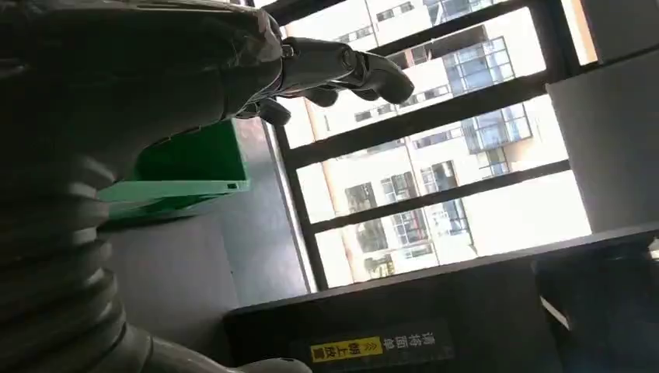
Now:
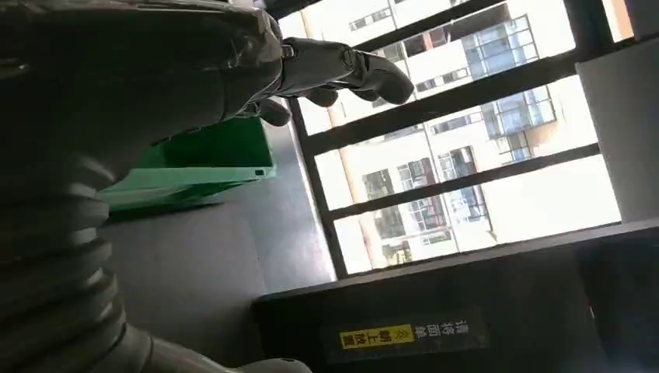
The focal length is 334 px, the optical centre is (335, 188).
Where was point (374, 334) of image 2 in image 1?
[344, 347]
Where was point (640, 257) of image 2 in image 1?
[591, 269]
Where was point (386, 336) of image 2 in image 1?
[355, 348]
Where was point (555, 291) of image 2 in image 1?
[515, 302]
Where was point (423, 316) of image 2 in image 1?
[393, 328]
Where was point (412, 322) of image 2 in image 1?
[381, 334]
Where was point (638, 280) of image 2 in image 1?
[590, 291]
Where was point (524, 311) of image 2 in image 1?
[487, 322]
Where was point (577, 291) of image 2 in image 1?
[535, 303]
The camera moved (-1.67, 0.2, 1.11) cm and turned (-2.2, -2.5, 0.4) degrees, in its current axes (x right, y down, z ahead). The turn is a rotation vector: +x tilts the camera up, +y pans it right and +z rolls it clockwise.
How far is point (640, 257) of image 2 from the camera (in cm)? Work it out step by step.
Match in image 1: (591, 269)
Lens distortion: small
Corrected for the turn = (591, 269) rotated by (2.2, 2.5, -0.4) degrees = (613, 256)
Shift in x = 613 − 640 = -27 px
Pixels from centre = 613 − 335 = 278 px
Depth = (focal length × move right − pixels from centre × move ahead) ÷ shift = (334 × (-1.67) − 278 × 1.11) ÷ (-27) = (-557.78 − 308.58) ÷ (-27) = -866.36 ÷ (-27) = 32.1 cm
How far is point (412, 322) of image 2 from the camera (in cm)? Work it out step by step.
Match in image 1: (381, 334)
Lens distortion: small
Corrected for the turn = (381, 334) rotated by (2.2, 2.5, -0.4) degrees = (396, 320)
Shift in x = 396 − 412 = -16 px
Pixels from centre = 396 − 335 = 61 px
Depth = (focal length × move right − pixels from centre × move ahead) ÷ shift = (334 × (-1.67) − 61 × 1.11) ÷ (-16) = (-557.78 − 67.71) ÷ (-16) = -625.49 ÷ (-16) = 39.1 cm
